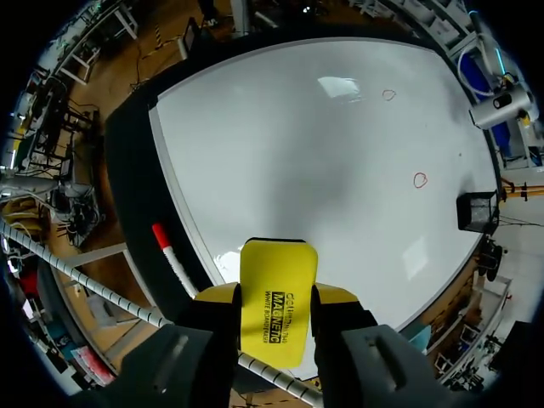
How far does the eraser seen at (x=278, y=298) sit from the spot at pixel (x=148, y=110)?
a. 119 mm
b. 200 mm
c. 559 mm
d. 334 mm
d
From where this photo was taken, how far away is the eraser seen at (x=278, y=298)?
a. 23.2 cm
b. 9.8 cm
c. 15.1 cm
b
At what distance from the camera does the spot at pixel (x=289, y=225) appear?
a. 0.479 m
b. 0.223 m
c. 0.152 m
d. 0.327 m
b
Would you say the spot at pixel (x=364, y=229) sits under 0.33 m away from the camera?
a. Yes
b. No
a
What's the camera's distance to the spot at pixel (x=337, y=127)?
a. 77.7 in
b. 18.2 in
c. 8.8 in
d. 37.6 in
c
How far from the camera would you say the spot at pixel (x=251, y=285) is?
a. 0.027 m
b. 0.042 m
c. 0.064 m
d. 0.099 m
d
